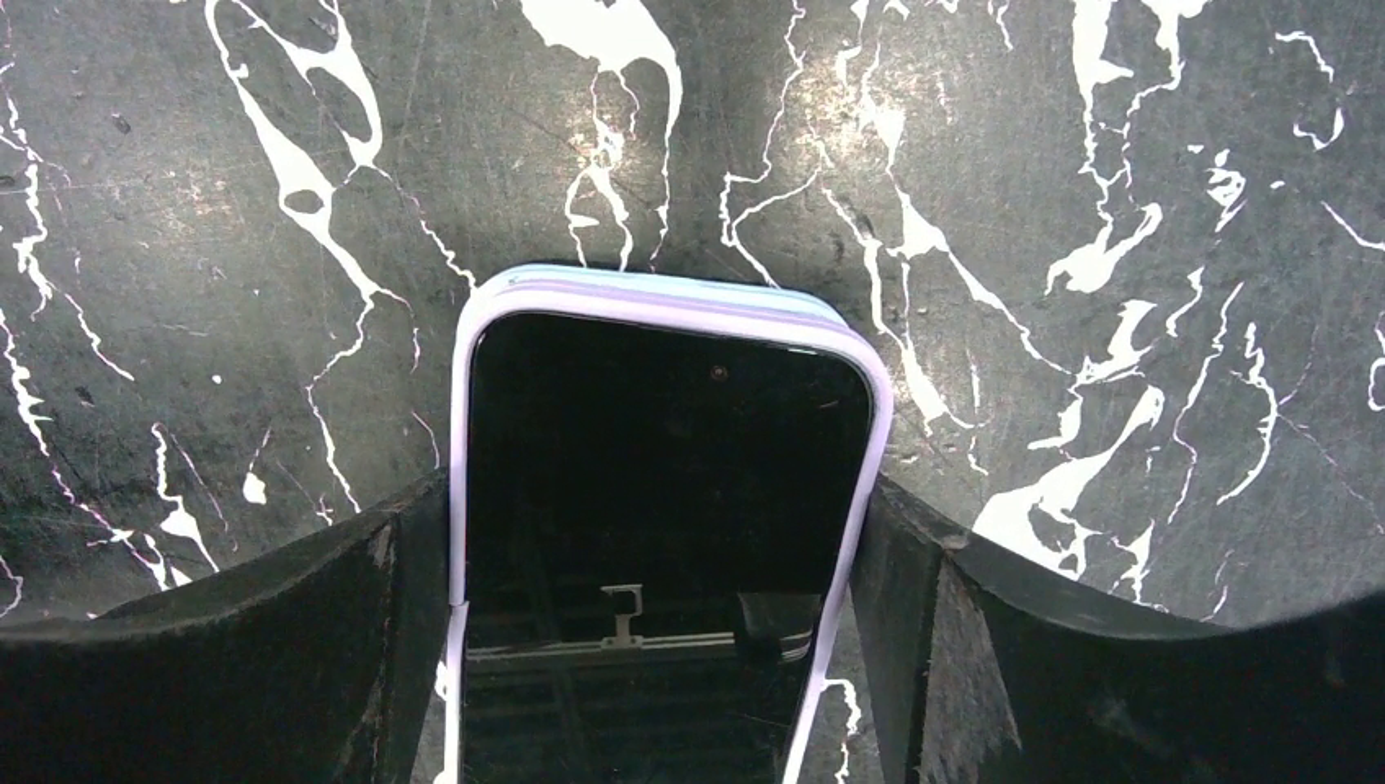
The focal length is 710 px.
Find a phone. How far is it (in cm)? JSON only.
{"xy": [675, 404], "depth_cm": 12.2}
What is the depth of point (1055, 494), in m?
0.154
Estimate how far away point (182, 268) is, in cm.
13.8
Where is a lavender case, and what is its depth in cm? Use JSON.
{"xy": [781, 317], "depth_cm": 12.1}
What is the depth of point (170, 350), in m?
0.144
